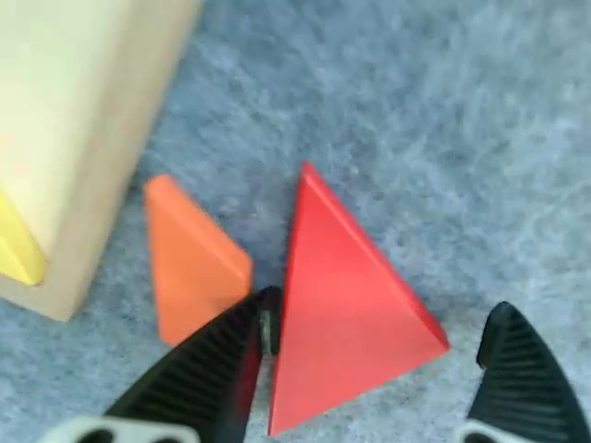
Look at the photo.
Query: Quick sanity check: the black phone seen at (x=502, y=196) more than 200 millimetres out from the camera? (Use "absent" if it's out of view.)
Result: absent
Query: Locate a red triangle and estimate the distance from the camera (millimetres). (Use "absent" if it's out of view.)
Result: (x=346, y=305), 110 millimetres
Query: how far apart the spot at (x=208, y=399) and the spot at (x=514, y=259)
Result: Somewhere around 85 millimetres.
